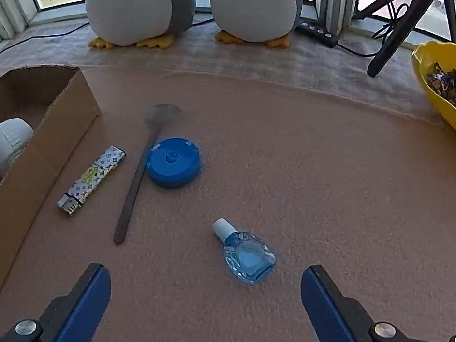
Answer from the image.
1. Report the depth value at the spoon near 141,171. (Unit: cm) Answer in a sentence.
In camera coordinates, the spoon near 141,171 has a depth of 27.3 centimetres.
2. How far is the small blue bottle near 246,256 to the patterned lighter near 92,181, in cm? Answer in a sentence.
In the real scene, the small blue bottle near 246,256 and the patterned lighter near 92,181 are separated by 15.7 centimetres, point to point.
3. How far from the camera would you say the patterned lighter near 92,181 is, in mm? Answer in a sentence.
The patterned lighter near 92,181 has a depth from the camera of 266 millimetres.
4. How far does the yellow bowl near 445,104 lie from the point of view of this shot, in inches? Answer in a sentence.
The range from the camera to the yellow bowl near 445,104 is 8.8 inches.
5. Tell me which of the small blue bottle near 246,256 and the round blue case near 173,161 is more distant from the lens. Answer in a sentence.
Between the small blue bottle near 246,256 and the round blue case near 173,161, the one lying at greater depth is the round blue case.
